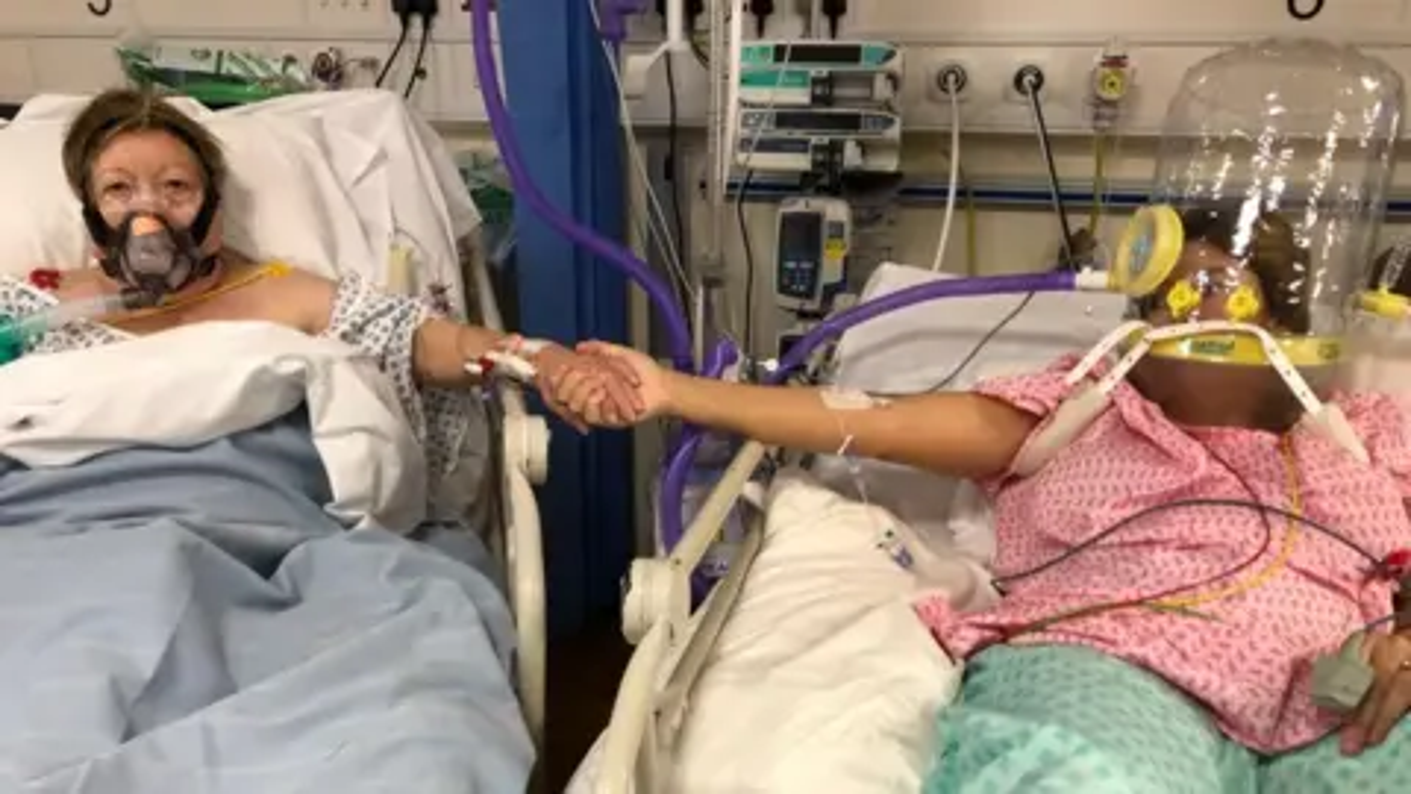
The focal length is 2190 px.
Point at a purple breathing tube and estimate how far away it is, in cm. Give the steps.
Pixel: (839, 330)
Edge pixels: (662, 480), (1071, 272)
Size in the image = sqrt((1071 - 662)**2 + (480 - 272)**2) = 459 px
Real size ~ 76.6 cm
Distance from the camera = focal length * real size / size in the image = 2190 * 76.6 / 459 = 365.5 cm
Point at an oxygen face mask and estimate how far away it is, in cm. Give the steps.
Pixel: (154, 239)
Edge pixels: (89, 233), (216, 257)
Size in the image = sqrt((216 - 89)**2 + (257 - 233)**2) = 129 px
Real size ~ 21.3 cm
Distance from the camera = focal length * real size / size in the image = 2190 * 21.3 / 129 = 361.6 cm
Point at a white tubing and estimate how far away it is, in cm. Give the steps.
Pixel: (950, 174)
Edge pixels: (939, 272), (959, 89)
Size in the image = sqrt((959 - 939)**2 + (272 - 89)**2) = 184 px
Real size ~ 38.2 cm
Distance from the camera = focal length * real size / size in the image = 2190 * 38.2 / 184 = 454.7 cm
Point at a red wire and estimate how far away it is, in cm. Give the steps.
Pixel: (1142, 601)
Edge pixels: (1000, 639), (1271, 545)
Size in the image = sqrt((1271 - 1000)**2 + (639 - 545)**2) = 287 px
Real size ~ 42.5 cm
Distance from the camera = focal length * real size / size in the image = 2190 * 42.5 / 287 = 324.3 cm
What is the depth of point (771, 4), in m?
4.57
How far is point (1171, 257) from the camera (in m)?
3.35
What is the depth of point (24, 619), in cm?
299.4
